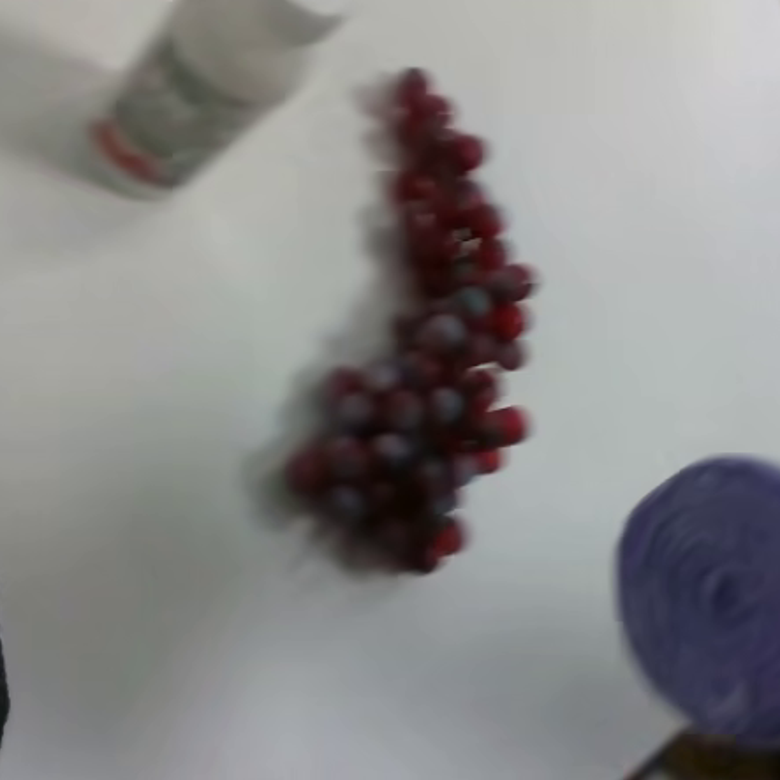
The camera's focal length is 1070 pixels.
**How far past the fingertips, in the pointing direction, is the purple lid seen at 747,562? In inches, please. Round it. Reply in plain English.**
The forward offset of the purple lid seen at 747,562 from the gripper's fingertips along the tool axis is 4 inches.

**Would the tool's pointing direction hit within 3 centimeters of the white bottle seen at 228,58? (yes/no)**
No.

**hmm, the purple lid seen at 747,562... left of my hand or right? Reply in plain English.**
In the photo, the purple lid seen at 747,562 is found to the right of the gripper.

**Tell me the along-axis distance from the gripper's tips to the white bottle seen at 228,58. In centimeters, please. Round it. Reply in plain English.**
Ignoring sideways offset, the white bottle seen at 228,58 is ahead of the fingertips along the gripper's pointing direction by 29 centimeters.

